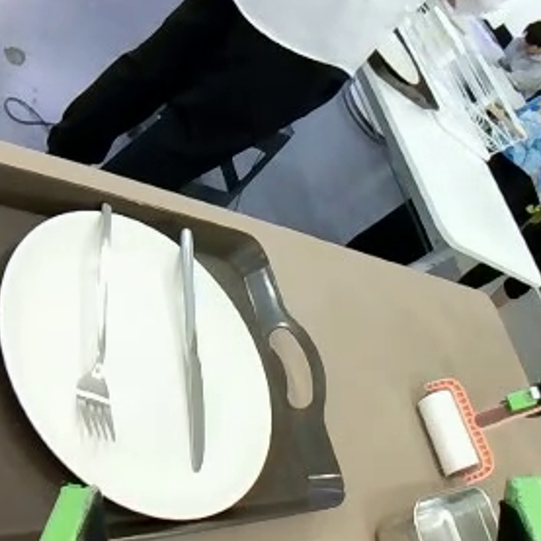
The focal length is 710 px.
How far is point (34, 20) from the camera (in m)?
1.815
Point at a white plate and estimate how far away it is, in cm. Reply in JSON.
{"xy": [141, 479], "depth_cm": 47.6}
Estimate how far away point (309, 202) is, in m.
2.633
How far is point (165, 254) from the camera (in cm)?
60.5
